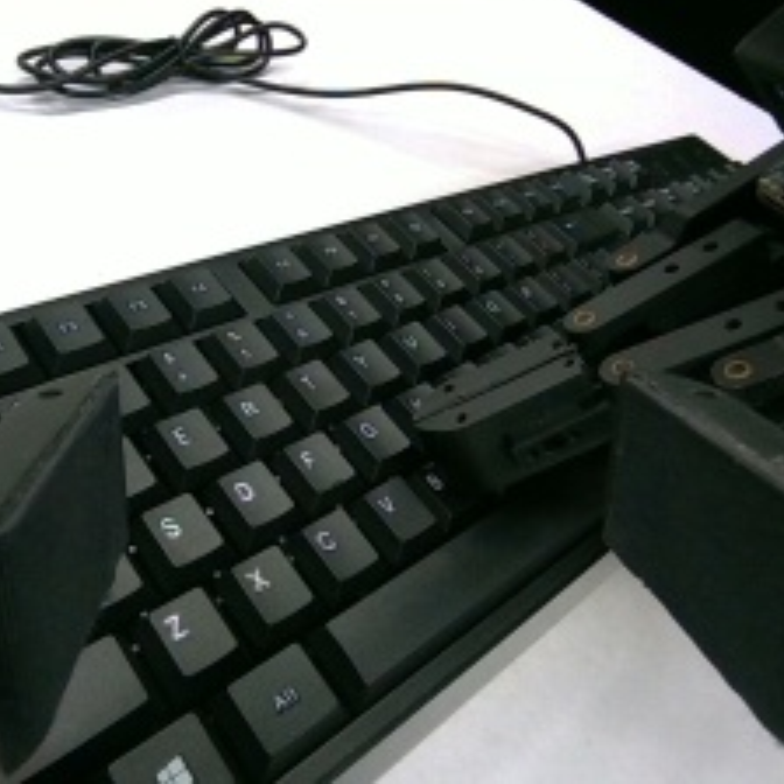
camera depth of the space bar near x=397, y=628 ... 15.7 cm
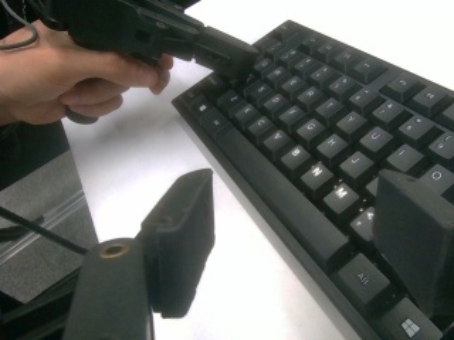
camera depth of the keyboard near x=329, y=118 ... 18.5 cm
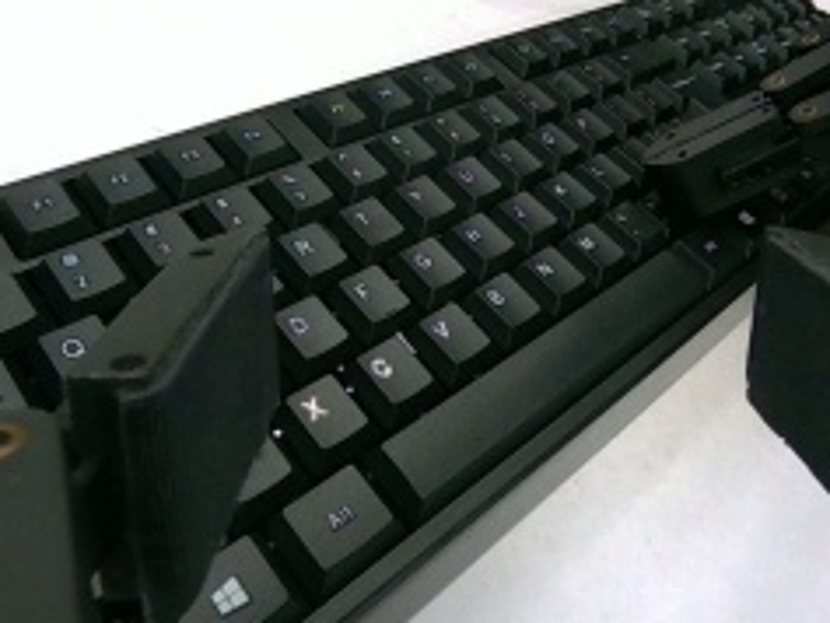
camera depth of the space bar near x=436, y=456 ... 16.0 cm
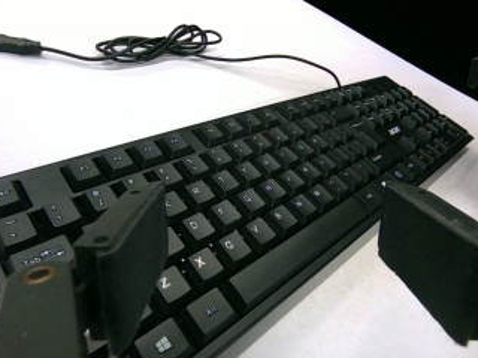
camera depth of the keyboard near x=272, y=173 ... 21.6 cm
